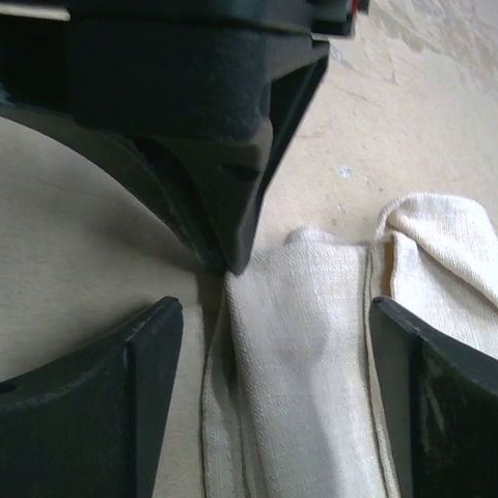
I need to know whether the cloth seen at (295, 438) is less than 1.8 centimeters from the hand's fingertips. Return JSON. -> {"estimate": false}
